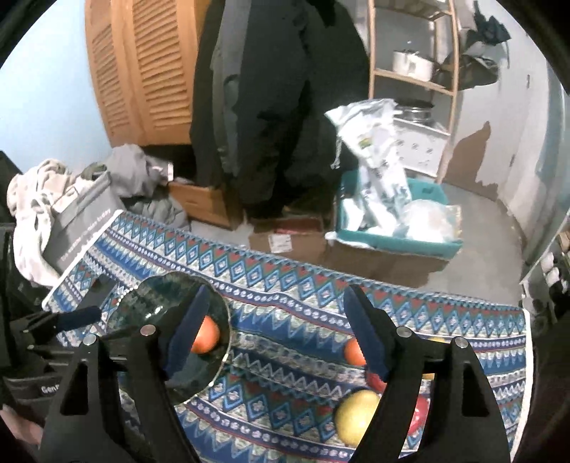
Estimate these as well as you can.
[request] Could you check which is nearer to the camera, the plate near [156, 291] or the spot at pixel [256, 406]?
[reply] The spot at pixel [256, 406].
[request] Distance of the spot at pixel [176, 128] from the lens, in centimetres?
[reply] 71 centimetres.
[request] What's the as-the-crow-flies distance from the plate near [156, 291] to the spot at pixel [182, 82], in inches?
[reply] About 26 inches apart.
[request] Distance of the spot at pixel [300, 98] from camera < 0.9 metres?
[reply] yes
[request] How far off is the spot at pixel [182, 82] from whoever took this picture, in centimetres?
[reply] Approximately 57 centimetres.
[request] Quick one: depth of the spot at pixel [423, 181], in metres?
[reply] It's roughly 0.60 metres from the lens.
